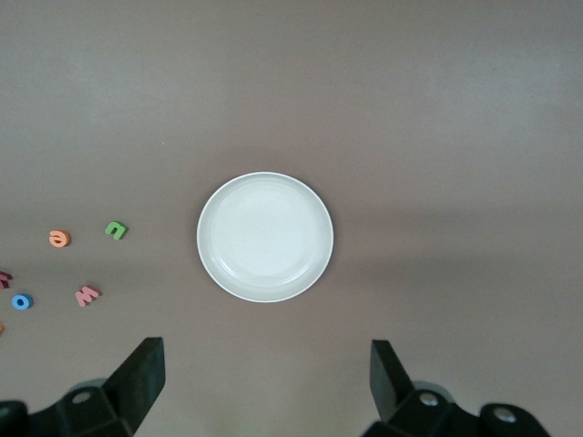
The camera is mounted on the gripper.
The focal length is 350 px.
Question: Give me the range from the camera to point (37, 349). In inches, please.
Answer: Approximately 22.5 in.

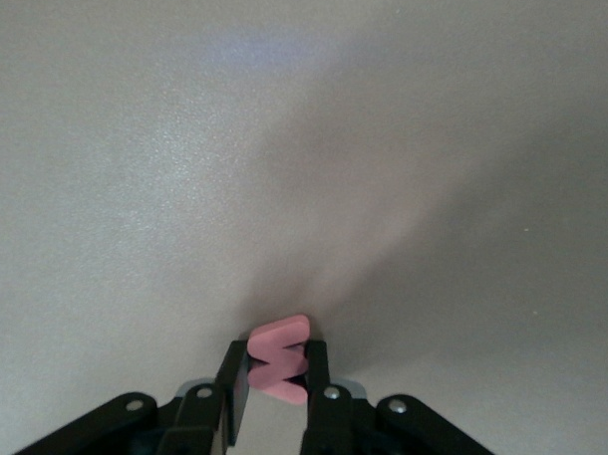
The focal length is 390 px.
Question: Give me the range from the camera to point (355, 161). In inches, please.
Answer: Approximately 5.6 in.

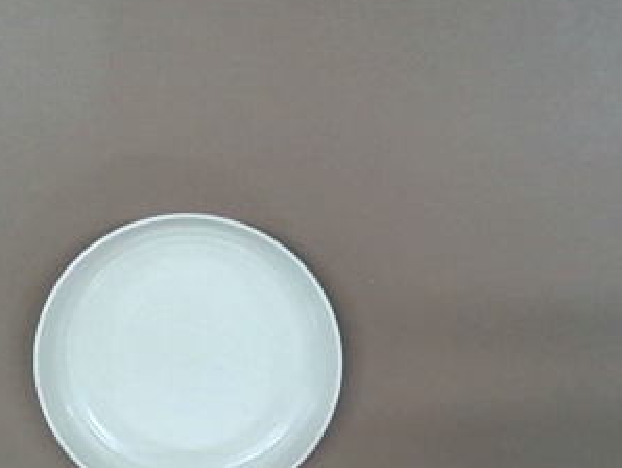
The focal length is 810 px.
Question: Give me the range from the camera to point (40, 65). In inches, please.
Answer: Approximately 19.9 in.

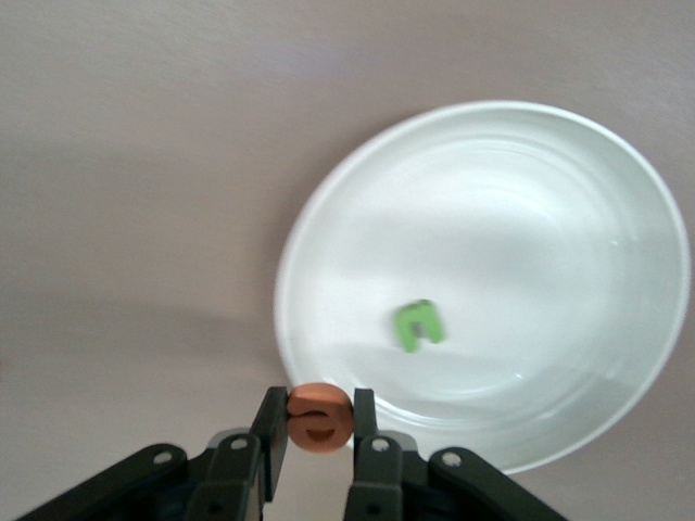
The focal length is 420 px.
Question: Give me the range from the camera to point (649, 303). In inches, please.
Answer: Approximately 8.3 in.

